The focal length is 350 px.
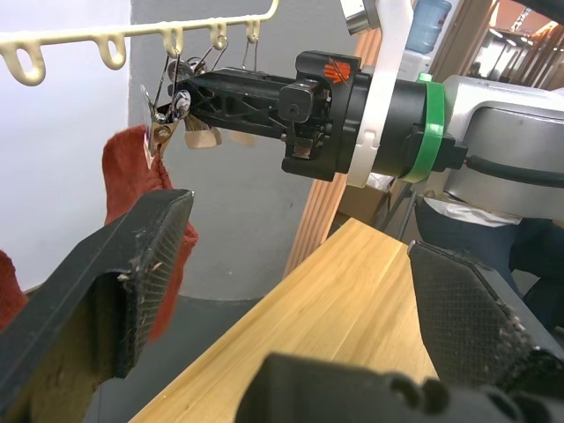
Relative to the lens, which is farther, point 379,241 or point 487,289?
point 379,241

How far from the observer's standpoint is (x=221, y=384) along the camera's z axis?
31.4 cm

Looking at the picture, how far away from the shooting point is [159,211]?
7.8 cm

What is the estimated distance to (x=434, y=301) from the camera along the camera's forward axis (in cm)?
8.9

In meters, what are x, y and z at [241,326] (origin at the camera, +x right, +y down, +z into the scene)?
(-0.043, 0.124, 0.380)

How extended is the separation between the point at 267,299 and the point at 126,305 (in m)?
0.368

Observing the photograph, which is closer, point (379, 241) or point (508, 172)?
point (508, 172)

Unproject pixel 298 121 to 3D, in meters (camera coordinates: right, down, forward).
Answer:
(0.008, -0.042, 0.158)

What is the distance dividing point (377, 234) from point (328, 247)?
98 mm

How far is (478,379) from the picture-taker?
0.070m

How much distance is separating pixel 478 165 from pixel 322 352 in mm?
264

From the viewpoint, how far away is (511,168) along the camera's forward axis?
157 mm

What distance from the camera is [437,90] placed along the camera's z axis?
0.168m

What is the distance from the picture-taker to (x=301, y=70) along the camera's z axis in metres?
0.167

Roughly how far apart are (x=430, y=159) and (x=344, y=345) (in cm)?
26.8

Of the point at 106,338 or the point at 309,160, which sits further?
the point at 309,160

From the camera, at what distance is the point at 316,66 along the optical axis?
0.165m

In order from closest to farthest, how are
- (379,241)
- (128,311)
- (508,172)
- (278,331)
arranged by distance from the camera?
1. (128,311)
2. (508,172)
3. (278,331)
4. (379,241)

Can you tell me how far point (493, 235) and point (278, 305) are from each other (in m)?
0.758

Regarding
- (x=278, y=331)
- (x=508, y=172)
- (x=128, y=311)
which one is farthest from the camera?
(x=278, y=331)

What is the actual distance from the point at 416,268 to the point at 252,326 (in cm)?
30.7

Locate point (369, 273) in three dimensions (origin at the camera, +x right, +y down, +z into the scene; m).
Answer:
(0.126, 0.086, 0.489)

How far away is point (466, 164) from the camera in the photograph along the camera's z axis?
166 mm
